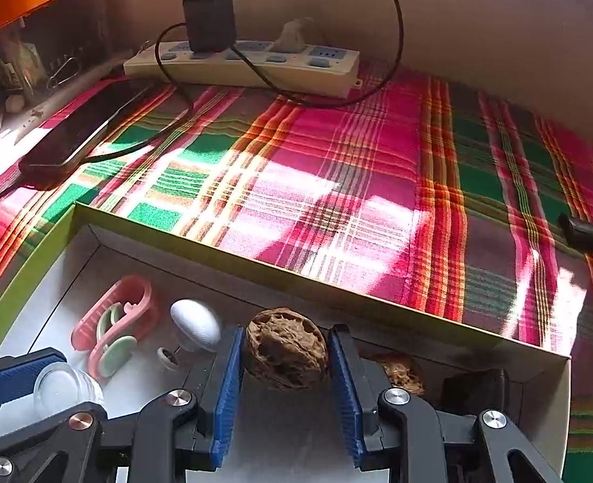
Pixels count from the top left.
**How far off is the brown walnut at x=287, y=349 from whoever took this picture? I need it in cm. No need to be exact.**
~10 centimeters

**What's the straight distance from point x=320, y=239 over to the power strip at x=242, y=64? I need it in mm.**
~204 millimeters

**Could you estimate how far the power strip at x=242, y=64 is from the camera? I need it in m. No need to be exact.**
~0.28 meters

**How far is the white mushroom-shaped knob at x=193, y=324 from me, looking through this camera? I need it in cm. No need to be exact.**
~12 centimeters

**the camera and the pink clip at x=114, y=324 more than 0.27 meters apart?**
No

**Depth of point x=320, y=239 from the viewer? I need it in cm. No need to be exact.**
~17 centimeters

